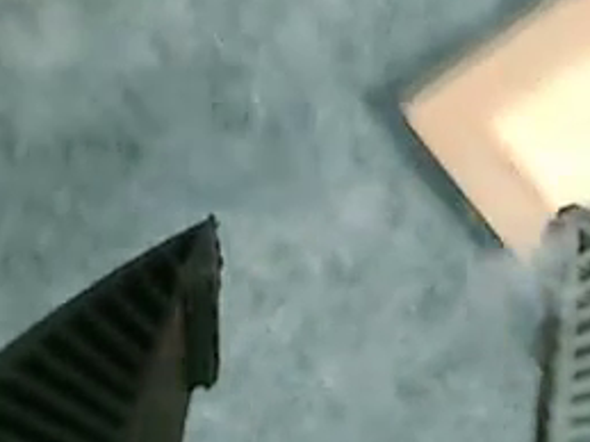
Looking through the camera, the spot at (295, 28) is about 16.5cm away.
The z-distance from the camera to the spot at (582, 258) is 11.8cm.
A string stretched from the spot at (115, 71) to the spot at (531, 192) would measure 7.1cm.
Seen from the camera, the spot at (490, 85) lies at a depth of 15.7cm.
